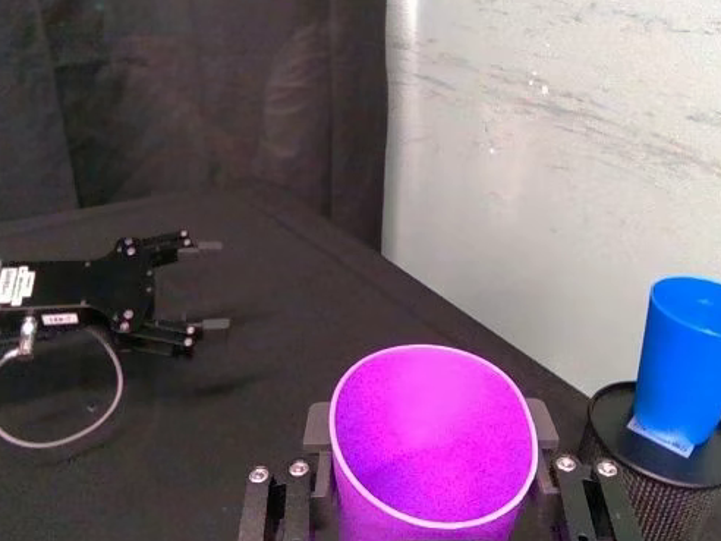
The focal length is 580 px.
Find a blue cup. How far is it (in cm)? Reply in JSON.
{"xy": [705, 354], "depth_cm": 29.2}
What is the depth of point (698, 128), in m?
0.634
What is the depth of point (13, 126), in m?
0.712
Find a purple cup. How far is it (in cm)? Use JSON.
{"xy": [433, 428], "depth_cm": 16.8}
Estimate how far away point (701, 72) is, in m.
0.618
